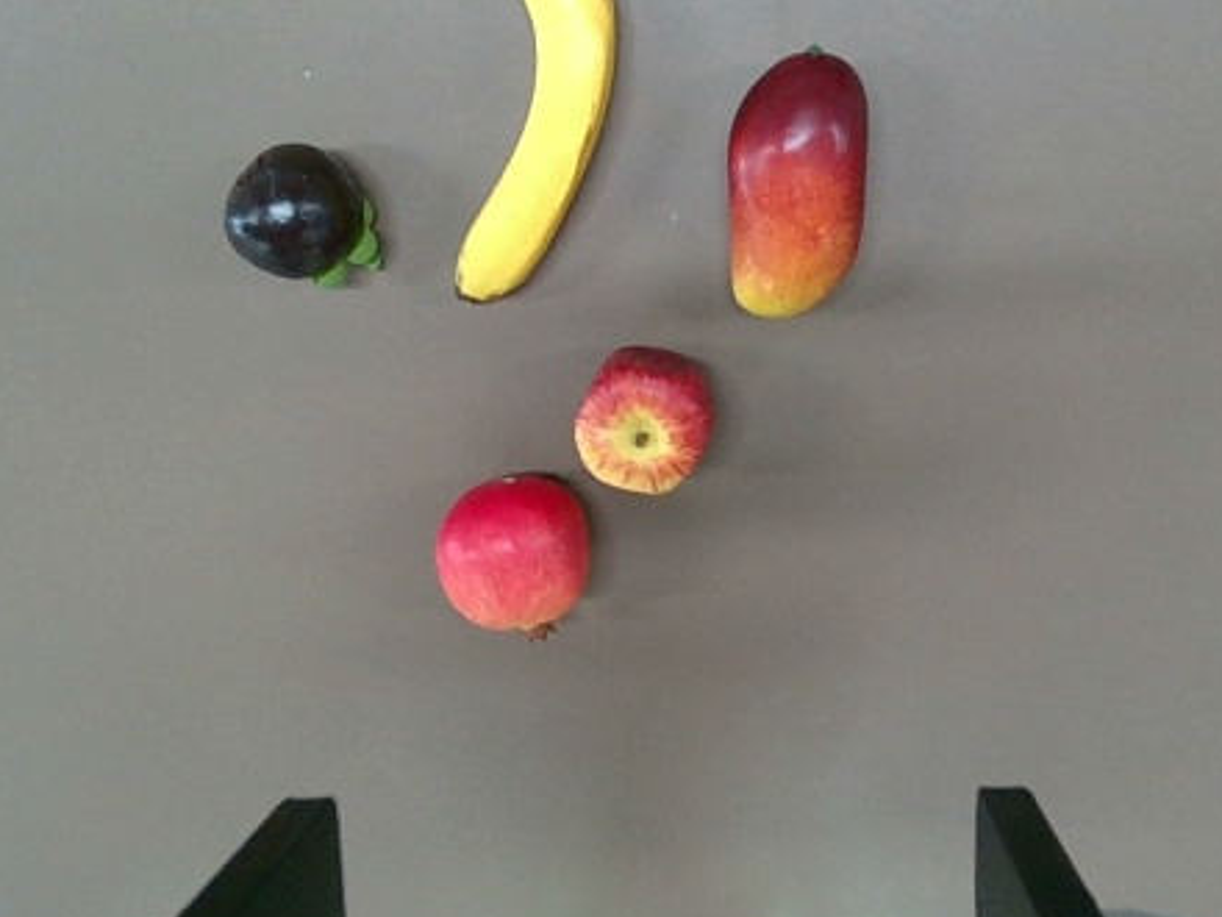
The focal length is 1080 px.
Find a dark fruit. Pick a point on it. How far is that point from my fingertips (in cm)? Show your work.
Where the fingertips would meet: pixel (666, 816), depth ≈ 16.4 cm
Dark fruit: pixel (295, 212), depth ≈ 49.1 cm
Forward = object depth - fingertip depth = 49.1 - 16.4 = 32.7 cm
Right of the fingertips ≈ -19.0 cm
Down from the fingertips ≈ -15.2 cm
Distance = √(forward² + right² + down²) = √(32.7² + (-19.0)² + (-15.2)²) = 40.8 cm
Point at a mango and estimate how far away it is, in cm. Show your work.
Position in the image: (798, 182)
Edge pixels: (798, 54), (798, 312)
Span in the image = 312 - 54 = 258 px
Physical span ≈ 11.5 cm
Distance = focal length × physical span / span in the image = 1080 × 11.5 / 258 = 48.1 cm
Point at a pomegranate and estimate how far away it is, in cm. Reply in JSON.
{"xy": [512, 554], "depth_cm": 52.9}
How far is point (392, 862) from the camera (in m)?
0.68
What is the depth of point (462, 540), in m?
0.53
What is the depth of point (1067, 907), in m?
0.12
